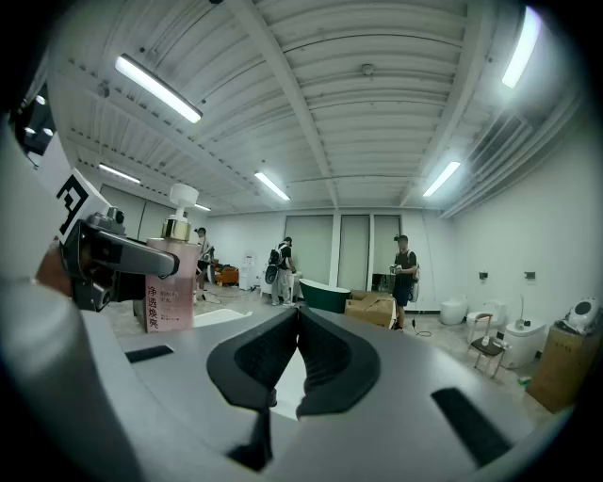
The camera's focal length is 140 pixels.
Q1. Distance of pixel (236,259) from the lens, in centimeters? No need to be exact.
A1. about 508 cm

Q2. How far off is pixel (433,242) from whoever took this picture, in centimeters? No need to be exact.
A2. about 293 cm

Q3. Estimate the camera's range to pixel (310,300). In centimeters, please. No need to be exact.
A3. about 327 cm

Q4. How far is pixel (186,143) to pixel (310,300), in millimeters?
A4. about 4018 mm

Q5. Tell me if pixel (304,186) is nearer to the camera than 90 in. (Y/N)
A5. N

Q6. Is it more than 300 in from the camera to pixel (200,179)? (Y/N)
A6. N

